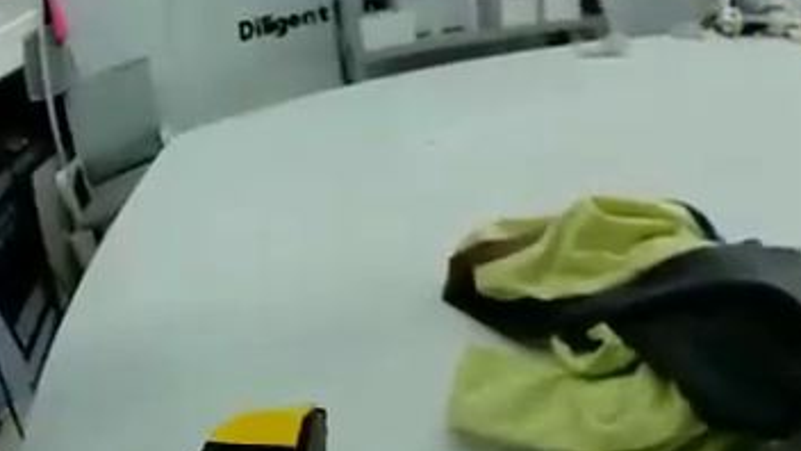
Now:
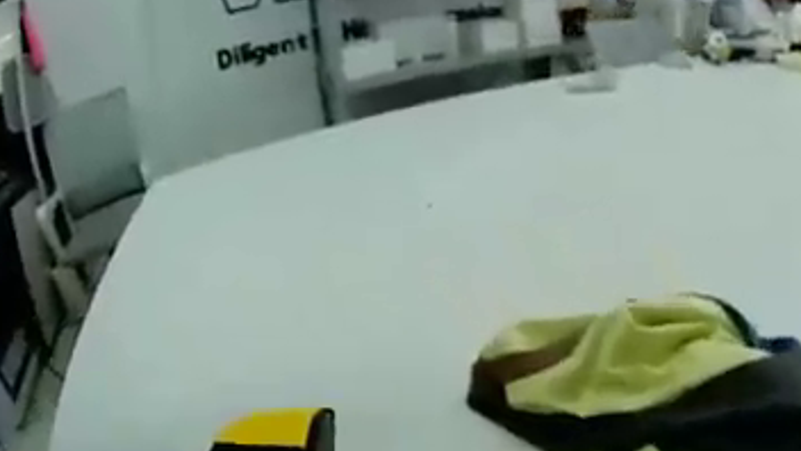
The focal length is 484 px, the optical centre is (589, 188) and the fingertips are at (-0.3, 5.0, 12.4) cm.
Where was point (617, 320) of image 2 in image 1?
[582, 208]
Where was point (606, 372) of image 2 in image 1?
[568, 256]
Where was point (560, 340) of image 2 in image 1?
[532, 231]
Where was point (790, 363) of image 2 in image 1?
[744, 252]
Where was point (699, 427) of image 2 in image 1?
[647, 304]
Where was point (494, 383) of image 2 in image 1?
[465, 271]
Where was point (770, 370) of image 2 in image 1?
[721, 255]
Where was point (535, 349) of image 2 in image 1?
[507, 238]
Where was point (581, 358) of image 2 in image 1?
[546, 244]
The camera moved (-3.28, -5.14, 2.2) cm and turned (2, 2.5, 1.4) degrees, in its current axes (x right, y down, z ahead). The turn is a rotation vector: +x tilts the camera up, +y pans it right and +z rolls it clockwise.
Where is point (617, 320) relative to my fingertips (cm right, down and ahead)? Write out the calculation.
Same point in image 1: (582, 208)
Lens distortion: small
Corrected for the turn = (582, 208) rotated by (-2, -2.5, -1.4) degrees = (562, 225)
Parallax in y = 225 − 320 = -95 px
Pixels from centre = 225 − 188 = 37 px
Depth = (focal length × move down − pixels from centre × move ahead) / parallax = (484 × (-5.14) − 37 × 2.2) / (-95) = (-2487.76 − 81.4) / (-95) = -2569.16 / (-95) = 27.0 cm
Right of the camera ≈ 1.6 cm
Down from the camera ≈ 7.6 cm
From the fingertips = (right, down, depth) − fingertips = (1.6, 7.6, 27.0) − (-0.3, 5.0, 12.4) = (1.9, 2.6, 14.6) cm
Between the fingers? no
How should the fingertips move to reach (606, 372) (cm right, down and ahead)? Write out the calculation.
Same point in image 1: (568, 256)
Lens distortion: too large to triangulate
Estimated depth ≈ 25.4 cm
Right of the camera ≈ 0.9 cm
Down from the camera ≈ 10.2 cm
From the fingertips = (right, down, depth) − fingertips = (0.9, 10.2, 25.4) − (-0.3, 5.0, 12.4) = (1.2, 5.2, 13.0) cm
Between the fingers? no
